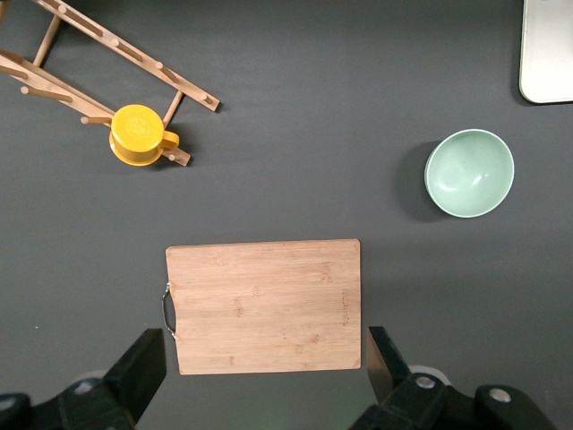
The spot at pixel <248, 301> is at a depth of 0.606 meters.
Judging by eye, the spot at pixel <157, 35> is 0.547 meters from the camera.
The spot at pixel <157, 35> and the spot at pixel <257, 169> are 0.264 meters apart.
The scene depth at the spot at pixel <486, 384> is 0.641 meters.
